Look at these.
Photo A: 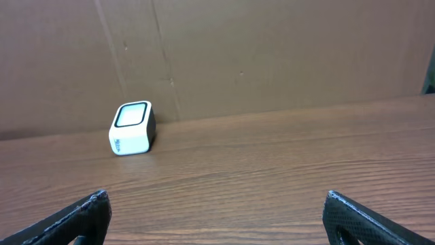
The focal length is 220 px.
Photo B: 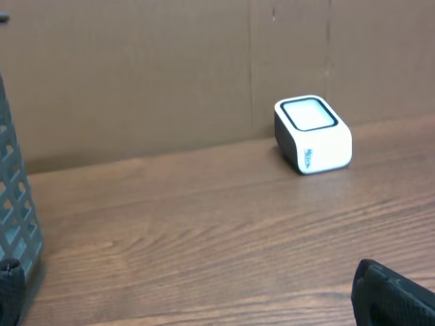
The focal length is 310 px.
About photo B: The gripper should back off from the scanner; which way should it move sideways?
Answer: left
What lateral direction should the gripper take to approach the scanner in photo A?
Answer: left
